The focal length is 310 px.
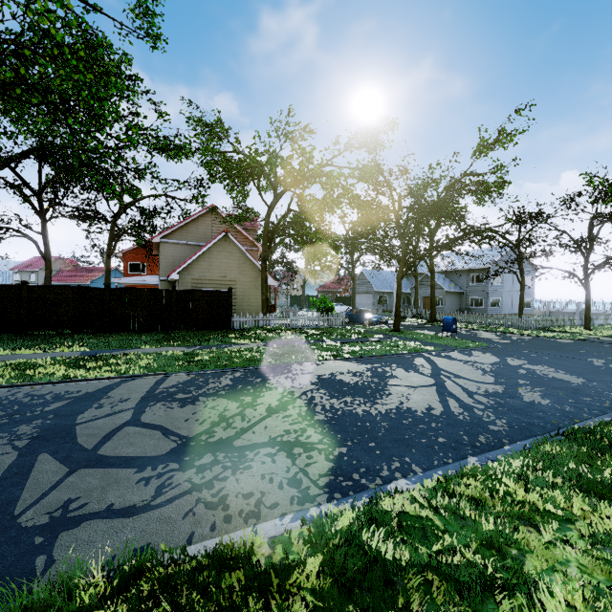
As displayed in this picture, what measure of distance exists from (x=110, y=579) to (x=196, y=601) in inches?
31.7

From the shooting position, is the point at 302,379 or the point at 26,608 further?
the point at 302,379

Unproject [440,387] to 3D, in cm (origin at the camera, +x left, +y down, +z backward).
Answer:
(-354, 216, -807)

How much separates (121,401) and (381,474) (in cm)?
555

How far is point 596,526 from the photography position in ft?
10.1

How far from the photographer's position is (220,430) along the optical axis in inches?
206

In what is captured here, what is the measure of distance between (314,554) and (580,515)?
9.38ft

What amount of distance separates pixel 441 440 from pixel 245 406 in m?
3.74

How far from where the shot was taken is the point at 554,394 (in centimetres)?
772

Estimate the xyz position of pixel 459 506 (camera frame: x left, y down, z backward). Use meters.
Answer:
(-1.72, 2.25, -3.44)

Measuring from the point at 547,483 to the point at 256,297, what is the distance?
65.8ft

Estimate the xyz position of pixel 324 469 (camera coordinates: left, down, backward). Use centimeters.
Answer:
(-25, 221, -413)

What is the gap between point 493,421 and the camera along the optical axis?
5.92 meters

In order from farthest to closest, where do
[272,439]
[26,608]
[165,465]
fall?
[272,439], [165,465], [26,608]

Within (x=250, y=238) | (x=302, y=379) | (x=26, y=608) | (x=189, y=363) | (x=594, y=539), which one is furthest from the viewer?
(x=250, y=238)

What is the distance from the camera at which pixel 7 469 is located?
156 inches

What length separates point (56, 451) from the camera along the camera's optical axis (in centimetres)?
443

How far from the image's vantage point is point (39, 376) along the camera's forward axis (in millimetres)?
8102

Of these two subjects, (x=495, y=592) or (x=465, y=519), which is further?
(x=465, y=519)

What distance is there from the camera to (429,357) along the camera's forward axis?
40.5ft

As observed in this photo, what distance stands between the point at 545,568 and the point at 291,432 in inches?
137

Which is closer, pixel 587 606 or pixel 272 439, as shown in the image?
pixel 587 606

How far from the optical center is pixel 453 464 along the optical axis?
438 cm
